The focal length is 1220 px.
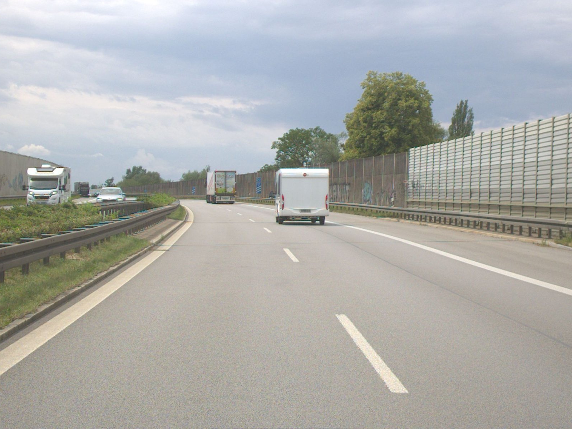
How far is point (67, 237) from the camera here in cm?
2090

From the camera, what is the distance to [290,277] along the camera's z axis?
22584 millimetres

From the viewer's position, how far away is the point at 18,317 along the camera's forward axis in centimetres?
1370

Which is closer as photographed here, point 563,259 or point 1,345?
point 1,345

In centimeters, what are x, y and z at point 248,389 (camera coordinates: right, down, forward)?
(-29, 139, 975)

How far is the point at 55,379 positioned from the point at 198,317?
17.3 ft

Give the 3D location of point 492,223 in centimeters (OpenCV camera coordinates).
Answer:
(840, 36, 5004)

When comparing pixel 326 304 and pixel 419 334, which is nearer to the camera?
pixel 419 334

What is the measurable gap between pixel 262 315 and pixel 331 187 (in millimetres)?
40595

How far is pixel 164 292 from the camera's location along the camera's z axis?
61.1ft

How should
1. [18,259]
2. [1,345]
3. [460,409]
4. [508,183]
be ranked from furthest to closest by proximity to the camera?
1. [508,183]
2. [18,259]
3. [1,345]
4. [460,409]

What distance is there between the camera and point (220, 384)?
391 inches

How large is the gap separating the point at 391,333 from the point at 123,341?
3102 millimetres

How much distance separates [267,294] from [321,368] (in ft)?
25.7

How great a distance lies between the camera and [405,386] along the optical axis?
392 inches

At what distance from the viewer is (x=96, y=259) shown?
23265 mm

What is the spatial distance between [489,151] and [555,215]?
469 inches

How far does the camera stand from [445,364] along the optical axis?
1122 cm

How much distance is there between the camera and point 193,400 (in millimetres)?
9101

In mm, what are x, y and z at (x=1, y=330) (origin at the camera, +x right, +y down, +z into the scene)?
(-2897, 1176, 12475)

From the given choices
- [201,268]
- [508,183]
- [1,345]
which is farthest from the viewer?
[508,183]

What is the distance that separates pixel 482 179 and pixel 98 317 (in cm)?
4388

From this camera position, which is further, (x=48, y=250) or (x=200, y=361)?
(x=48, y=250)
